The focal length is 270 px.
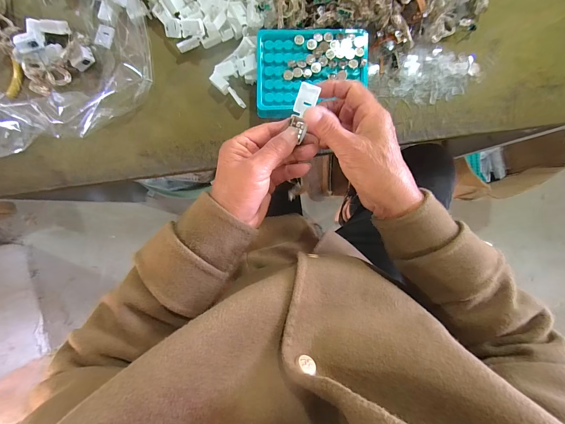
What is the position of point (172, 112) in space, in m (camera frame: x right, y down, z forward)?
(-0.142, -0.129, 0.343)

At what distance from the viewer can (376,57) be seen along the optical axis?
0.342m

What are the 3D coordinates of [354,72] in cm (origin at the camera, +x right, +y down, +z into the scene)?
(8.5, -16.5, 31.4)

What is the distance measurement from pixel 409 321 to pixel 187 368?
0.562ft

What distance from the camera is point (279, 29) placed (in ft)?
1.027

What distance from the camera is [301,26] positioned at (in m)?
0.325

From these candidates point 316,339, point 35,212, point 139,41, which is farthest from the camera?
point 35,212

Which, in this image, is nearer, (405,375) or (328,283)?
(405,375)

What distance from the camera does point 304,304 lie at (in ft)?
0.724

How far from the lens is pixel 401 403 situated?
0.543ft

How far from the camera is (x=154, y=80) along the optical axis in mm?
339

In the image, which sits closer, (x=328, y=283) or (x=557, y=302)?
(x=328, y=283)

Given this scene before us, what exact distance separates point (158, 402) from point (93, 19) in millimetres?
421

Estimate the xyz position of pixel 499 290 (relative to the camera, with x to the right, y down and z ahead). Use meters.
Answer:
(0.202, 0.073, 0.247)

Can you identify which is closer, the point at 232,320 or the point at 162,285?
the point at 232,320

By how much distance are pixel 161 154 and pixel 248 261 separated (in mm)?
185

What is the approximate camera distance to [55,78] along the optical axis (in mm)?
325

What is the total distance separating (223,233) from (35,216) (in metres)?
1.199

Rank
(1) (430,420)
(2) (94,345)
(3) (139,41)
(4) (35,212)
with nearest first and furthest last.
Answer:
(1) (430,420) < (2) (94,345) < (3) (139,41) < (4) (35,212)

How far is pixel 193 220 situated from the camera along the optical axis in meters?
0.246

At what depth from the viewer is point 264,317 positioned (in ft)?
0.677

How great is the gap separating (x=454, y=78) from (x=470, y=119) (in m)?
0.057

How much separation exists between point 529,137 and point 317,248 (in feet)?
1.600
